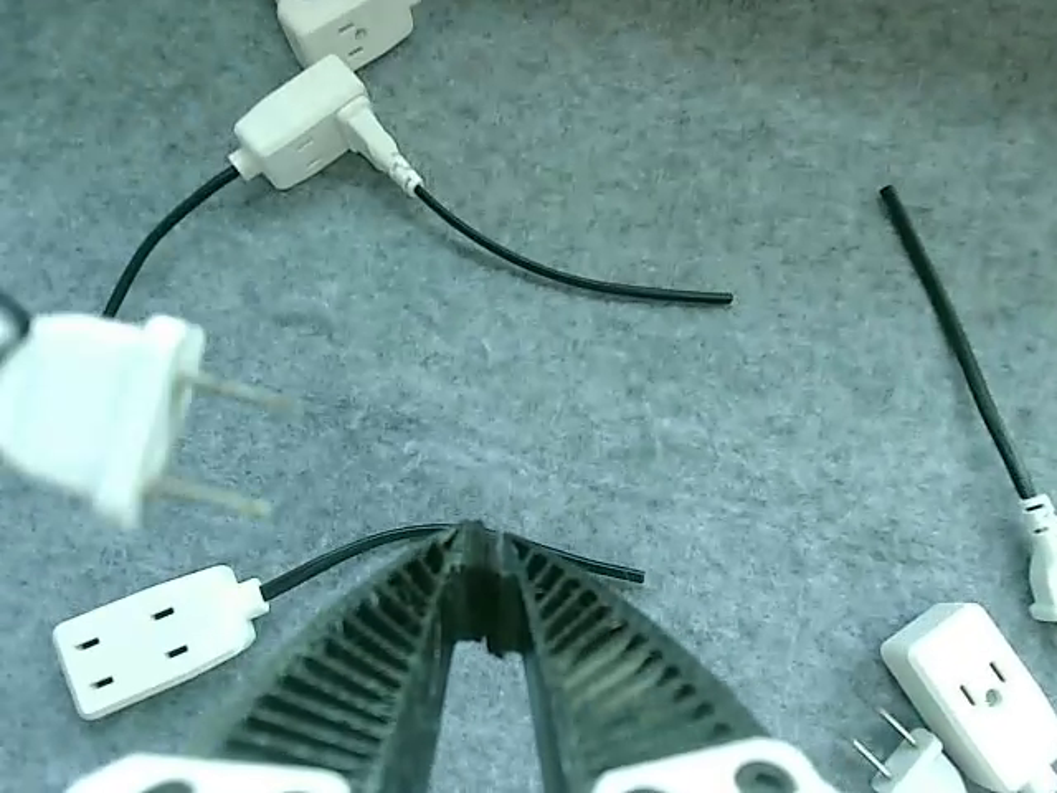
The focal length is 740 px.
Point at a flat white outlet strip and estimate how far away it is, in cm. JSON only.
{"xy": [154, 641], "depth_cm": 22.1}
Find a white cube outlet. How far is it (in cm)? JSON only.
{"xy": [975, 669], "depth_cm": 22.1}
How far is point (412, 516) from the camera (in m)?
0.253
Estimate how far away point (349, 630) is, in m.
0.096
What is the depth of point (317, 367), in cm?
26.9
